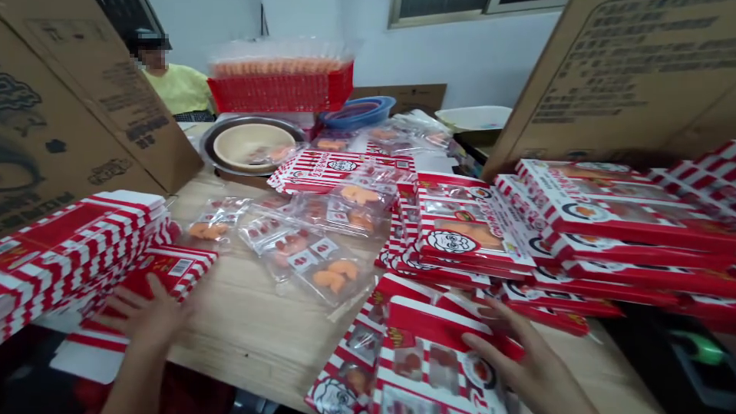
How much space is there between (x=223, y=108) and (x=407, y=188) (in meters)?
0.753

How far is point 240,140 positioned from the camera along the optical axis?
0.680m

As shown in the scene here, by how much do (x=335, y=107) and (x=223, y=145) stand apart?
1.299ft

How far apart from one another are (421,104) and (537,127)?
1824 millimetres

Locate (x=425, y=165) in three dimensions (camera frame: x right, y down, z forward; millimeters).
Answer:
(150, -156, 729)

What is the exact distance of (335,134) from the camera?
2.781ft

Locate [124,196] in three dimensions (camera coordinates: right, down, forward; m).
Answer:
(-0.456, -0.023, 0.358)

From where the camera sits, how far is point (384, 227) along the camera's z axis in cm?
54.1

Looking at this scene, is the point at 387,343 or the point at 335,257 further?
the point at 335,257

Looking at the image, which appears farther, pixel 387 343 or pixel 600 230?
pixel 600 230

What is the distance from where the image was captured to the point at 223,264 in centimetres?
45.7

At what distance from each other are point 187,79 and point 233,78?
42.79 inches

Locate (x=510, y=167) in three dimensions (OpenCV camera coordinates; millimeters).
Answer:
(247, -100, 511)

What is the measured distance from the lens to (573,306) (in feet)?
1.438

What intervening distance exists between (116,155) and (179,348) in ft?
1.849

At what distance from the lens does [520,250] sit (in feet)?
1.276

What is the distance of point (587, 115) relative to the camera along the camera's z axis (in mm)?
419

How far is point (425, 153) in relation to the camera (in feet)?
2.630

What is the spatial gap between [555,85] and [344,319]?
0.533 meters

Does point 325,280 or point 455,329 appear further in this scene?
point 325,280

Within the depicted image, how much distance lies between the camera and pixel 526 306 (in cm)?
43.4
